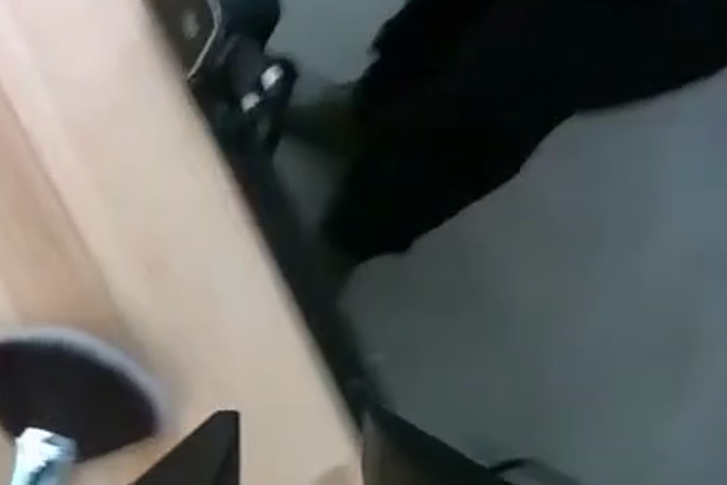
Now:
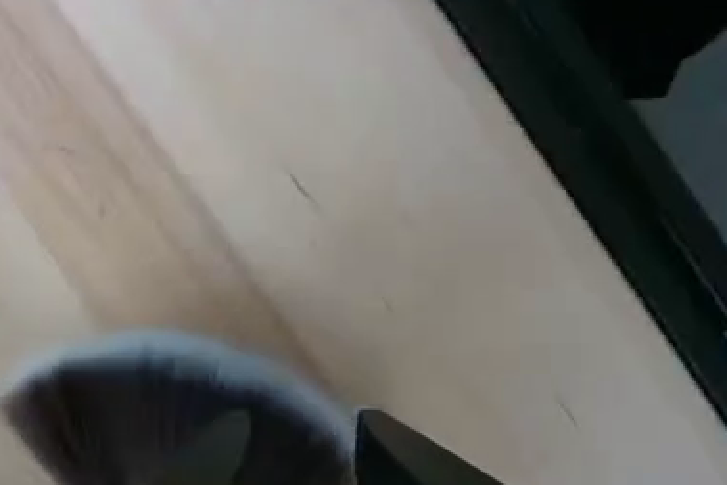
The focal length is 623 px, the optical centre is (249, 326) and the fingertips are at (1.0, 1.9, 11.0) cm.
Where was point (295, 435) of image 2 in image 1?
[132, 396]
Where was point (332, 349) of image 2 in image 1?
[154, 351]
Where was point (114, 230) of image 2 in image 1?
[40, 267]
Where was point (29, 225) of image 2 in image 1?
out of view
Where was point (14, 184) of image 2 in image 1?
out of view
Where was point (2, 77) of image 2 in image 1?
out of view
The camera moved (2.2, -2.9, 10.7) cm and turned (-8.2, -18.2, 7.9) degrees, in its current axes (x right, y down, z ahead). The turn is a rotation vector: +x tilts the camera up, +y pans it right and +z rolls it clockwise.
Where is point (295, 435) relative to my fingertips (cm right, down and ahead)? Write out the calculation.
In image 1: (132, 396)
Lens distortion: small
Without the rotation = (132, 396) rotated by (8.2, 18.2, -7.9) degrees = (336, 307)
Disparity in y = 307 - 435 = -128 px
Pixels from centre = 307 - 326 = -19 px
Depth = (focal length * move down - pixels from centre * move ahead) / disparity = (623 * (-2.9) - (-19) * 10.7) / (-128) = (-1806.7 - (-203.3)) / (-128) = -1603.4 / (-128) = 12.5 cm
Right of the camera = (x - centre x) * depth / focal length = (295 - 249) * 12.5 / 623 = 0.9 cm
Down from the camera = (y - centre y) * depth / focal length = (435 - 326) * 12.5 / 623 = 2.2 cm
From the fingertips = (right, down, depth) - fingertips = (0.9, 2.2, 12.5) - (1.0, 1.9, 11.0) = (-0.1, 0.3, 1.5) cm
Would closing now pinch that exact spot? maybe
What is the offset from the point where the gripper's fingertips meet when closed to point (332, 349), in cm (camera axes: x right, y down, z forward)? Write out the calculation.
In image 1: (154, 351)
Lens distortion: small
Without the rotation = (154, 351) rotated by (8.2, 18.2, -7.9) degrees = (351, 260)
Disparity in y = 260 - 349 = -89 px
Pixels from centre = 260 - 326 = -66 px
Depth = (focal length * move down - pixels from centre * move ahead) / disparity = (623 * (-2.9) - (-66) * 10.7) / (-89) = (-1806.7 - (-706.2)) / (-89) = -1100.5 / (-89) = 12.4 cm
Right of the camera = (x - centre x) * depth / focal length = (332 - 249) * 12.4 / 623 = 1.7 cm
Down from the camera = (y - centre y) * depth / focal length = (349 - 326) * 12.4 / 623 = 0.5 cm
From the fingertips = (right, down, depth) - fingertips = (1.7, 0.5, 12.4) - (1.0, 1.9, 11.0) = (0.7, -1.4, 1.4) cm
Would closing now pinch that exact spot? no
